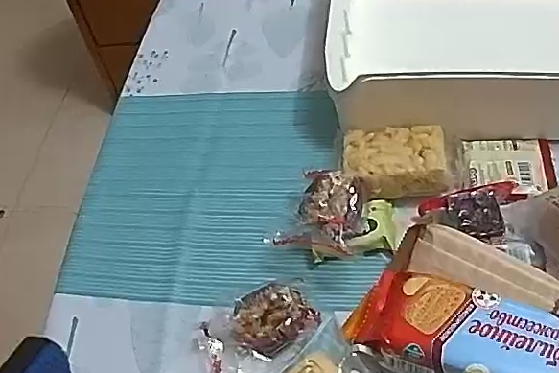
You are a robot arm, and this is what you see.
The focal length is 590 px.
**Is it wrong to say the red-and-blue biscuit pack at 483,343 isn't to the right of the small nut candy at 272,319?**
yes

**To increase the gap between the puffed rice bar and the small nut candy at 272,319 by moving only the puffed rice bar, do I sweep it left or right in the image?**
right

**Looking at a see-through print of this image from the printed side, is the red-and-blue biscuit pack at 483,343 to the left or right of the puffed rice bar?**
right

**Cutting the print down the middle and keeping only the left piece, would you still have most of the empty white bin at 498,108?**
no

